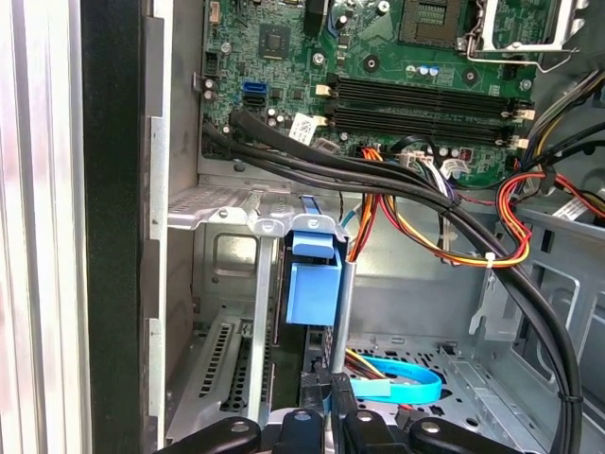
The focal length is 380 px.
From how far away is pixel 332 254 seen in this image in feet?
0.496

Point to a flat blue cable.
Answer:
(402, 383)

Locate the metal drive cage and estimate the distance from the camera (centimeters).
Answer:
(222, 285), 31.6 centimeters

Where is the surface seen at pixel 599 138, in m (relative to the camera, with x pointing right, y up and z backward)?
(0.241, 0.075, -0.299)

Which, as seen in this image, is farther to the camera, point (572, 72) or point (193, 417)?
point (572, 72)

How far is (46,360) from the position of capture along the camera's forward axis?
14.0cm

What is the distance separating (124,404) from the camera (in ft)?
0.482

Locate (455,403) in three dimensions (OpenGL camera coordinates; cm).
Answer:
(10.9, -12.4, -26.5)

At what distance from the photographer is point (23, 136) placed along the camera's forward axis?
0.123 metres

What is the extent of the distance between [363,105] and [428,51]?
62mm

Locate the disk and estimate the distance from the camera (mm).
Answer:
(312, 323), 161 mm

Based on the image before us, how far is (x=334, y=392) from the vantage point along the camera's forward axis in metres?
0.137

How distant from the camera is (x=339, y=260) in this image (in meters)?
0.160

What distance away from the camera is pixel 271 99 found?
0.272m

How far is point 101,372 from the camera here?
143mm

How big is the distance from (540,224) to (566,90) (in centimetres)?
11.7

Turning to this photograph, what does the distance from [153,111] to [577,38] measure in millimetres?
278

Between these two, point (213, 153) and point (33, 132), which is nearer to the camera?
point (33, 132)

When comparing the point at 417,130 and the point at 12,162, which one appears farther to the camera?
the point at 417,130

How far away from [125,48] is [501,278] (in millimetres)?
229
